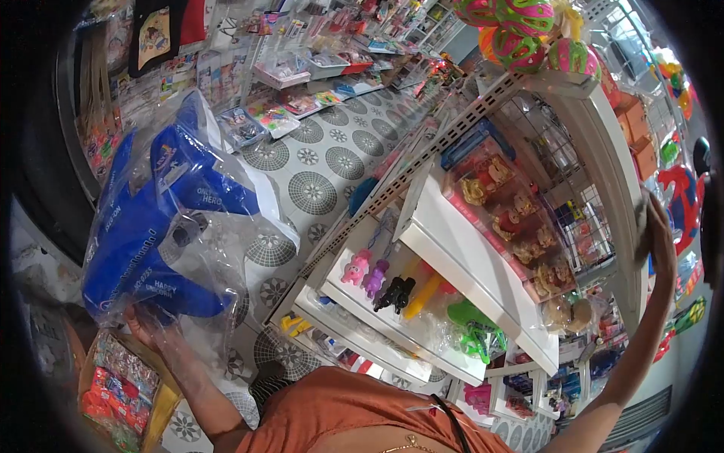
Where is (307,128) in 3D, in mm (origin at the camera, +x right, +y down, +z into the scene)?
(-489, -872, 1906)

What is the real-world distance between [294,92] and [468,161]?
202.2cm

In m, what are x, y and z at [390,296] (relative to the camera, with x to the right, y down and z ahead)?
(0.073, 0.177, 0.569)

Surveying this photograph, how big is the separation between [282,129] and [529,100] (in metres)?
1.64

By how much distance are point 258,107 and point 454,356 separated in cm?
198.7

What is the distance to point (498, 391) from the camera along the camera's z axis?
1051 millimetres

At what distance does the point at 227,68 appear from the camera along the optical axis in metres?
0.99

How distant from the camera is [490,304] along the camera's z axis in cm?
33.9

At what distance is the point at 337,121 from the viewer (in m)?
2.19

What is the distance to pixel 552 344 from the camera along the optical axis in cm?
42.9

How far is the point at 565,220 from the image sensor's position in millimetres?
481

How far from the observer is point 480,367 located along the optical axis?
630mm

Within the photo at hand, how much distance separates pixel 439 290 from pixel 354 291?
0.27m

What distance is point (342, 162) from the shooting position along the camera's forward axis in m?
1.96

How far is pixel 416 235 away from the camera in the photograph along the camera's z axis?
0.32 meters

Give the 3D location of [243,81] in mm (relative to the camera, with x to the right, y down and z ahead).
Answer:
(-830, -1008, 1232)

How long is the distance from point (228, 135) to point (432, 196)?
141.9 cm
